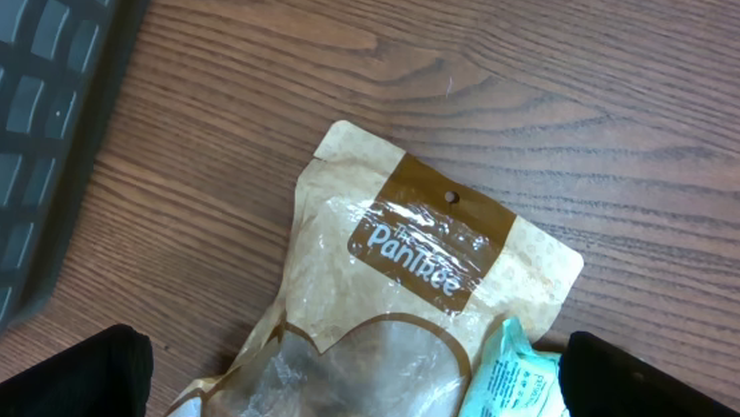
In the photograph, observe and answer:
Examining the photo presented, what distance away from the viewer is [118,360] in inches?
3.38

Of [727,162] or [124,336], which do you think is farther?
[727,162]

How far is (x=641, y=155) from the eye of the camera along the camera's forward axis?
235 mm

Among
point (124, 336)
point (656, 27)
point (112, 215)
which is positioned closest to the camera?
point (124, 336)

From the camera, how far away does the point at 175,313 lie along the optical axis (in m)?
0.26

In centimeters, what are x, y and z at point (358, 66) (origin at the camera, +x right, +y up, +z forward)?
(-0.7, 8.2, 24.9)

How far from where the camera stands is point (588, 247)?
23.8 centimetres

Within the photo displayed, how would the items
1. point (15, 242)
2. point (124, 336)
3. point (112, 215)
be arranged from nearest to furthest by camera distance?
point (124, 336)
point (15, 242)
point (112, 215)

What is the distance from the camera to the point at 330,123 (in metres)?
0.25

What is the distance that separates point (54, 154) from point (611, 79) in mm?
298

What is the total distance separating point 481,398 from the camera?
0.717 feet

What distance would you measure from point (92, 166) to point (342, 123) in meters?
0.16

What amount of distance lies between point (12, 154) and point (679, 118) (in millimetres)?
331

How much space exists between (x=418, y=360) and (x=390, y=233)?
6.7 cm

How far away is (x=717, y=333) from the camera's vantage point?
9.13 inches

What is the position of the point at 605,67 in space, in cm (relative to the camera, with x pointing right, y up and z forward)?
(12.7, 7.6, 23.6)

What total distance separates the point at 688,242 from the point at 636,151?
54 millimetres

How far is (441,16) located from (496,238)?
12.8 cm

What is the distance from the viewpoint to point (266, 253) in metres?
0.26

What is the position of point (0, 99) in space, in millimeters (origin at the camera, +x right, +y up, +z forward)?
(-156, 46, 174)

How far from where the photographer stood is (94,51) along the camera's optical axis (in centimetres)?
21.9

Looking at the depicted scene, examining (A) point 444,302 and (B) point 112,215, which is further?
(B) point 112,215
